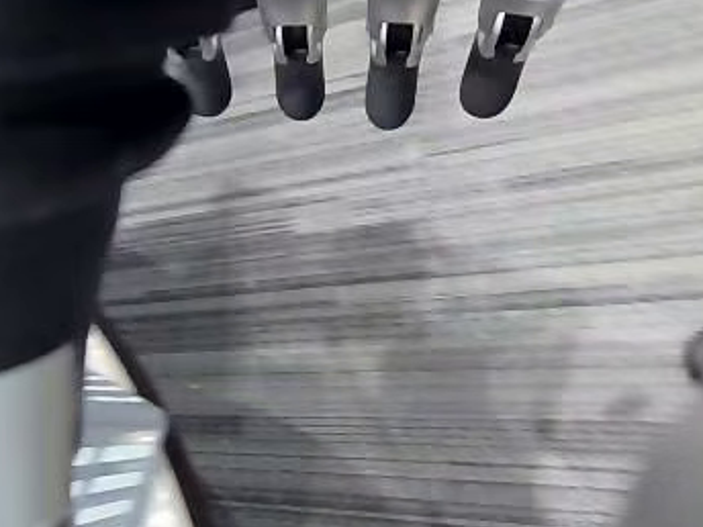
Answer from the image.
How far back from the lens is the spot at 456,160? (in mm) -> Approximately 681 millimetres.
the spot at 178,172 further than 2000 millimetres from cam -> No.
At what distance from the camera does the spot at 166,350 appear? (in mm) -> 792 millimetres from the camera.
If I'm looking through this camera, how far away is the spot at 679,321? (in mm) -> 621 millimetres or so.
